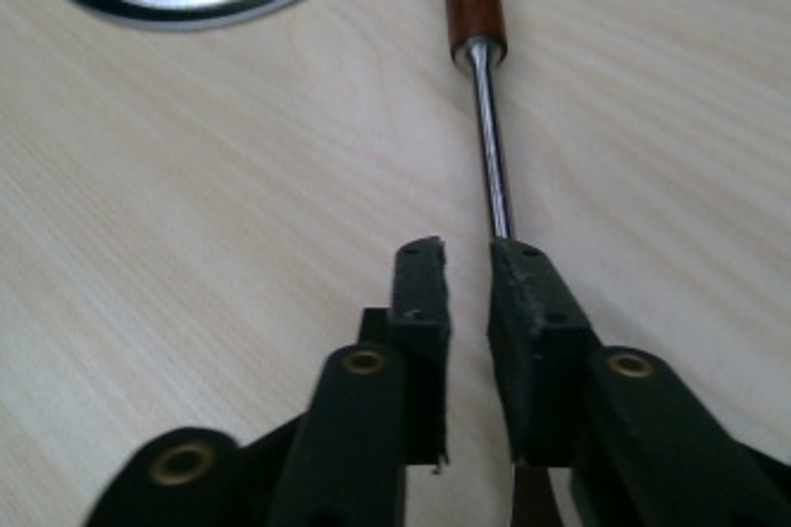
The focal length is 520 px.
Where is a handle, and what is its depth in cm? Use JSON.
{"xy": [475, 20], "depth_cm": 15.2}
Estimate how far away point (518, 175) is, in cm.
15.3
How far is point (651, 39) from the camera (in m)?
0.167
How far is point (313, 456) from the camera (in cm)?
5.4
